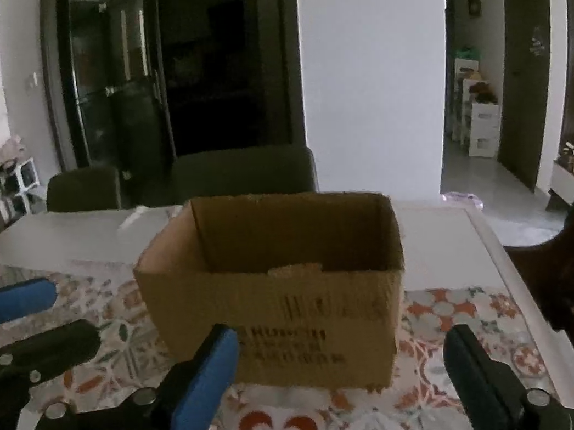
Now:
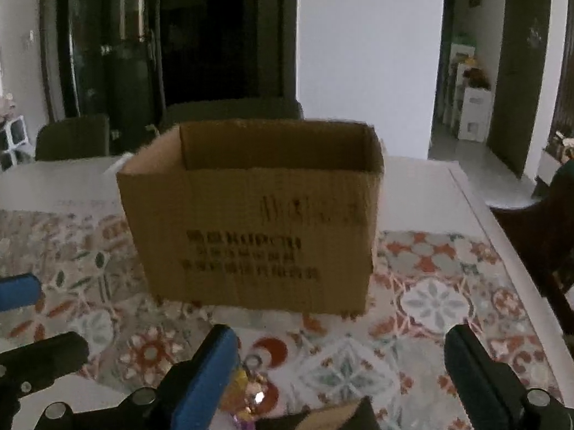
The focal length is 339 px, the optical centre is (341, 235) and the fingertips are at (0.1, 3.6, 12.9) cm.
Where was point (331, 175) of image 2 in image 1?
[351, 275]
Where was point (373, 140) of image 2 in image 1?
[389, 217]
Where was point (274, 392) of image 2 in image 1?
out of view
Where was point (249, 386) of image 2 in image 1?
out of view
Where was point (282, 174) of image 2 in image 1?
[302, 276]
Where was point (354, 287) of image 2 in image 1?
[379, 367]
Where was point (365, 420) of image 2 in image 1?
out of view
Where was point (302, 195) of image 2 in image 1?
[324, 294]
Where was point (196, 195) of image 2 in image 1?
[217, 295]
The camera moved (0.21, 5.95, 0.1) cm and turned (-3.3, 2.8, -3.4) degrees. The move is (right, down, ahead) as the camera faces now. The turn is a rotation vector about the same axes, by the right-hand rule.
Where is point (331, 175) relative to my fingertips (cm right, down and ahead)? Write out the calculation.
Match in image 1: (351, 275)
Lens distortion: small
Without the rotation = (351, 275) rotated by (3.3, -2.8, 3.4) degrees = (333, 255)
Disparity in y = 255 − 175 = 80 px
Pixels from centre = 255 − 235 = 20 px
Depth = (focal length × move down − pixels from centre × move ahead) ÷ disparity = (339 × 5.95 − 20 × 0.1) ÷ 80 = (2017.05 − 2) ÷ 80 = 2015.05 ÷ 80 = 25.2 cm
Right of the camera = (x − centre x) × depth ÷ focal length = (331 − 341) × 25.2 ÷ 339 = -0.7 cm
Down from the camera = (y − centre y) × depth ÷ focal length = (175 − 235) × 25.2 ÷ 339 = -4.5 cm
Offset = (right, down, depth) − fingertips = (-0.7, -4.5, 25.2) − (0.1, 3.6, 12.9) = (-0.8, -8.1, 12.3) cm
Would closing now pinch that exact spot? no
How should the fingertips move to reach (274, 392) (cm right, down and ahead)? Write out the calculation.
Match in image 1: out of view, so can't triangulate
Estimated depth ≈ 25.0 cm
Right of the camera ≈ -5.4 cm
Down from the camera ≈ 12.8 cm
Offset = (right, down, depth) − fingertips = (-5.4, 12.8, 25.0) − (0.1, 3.6, 12.9) = (-5.5, 9.2, 12.1) cm
Would closing now pinch that exact spot? no
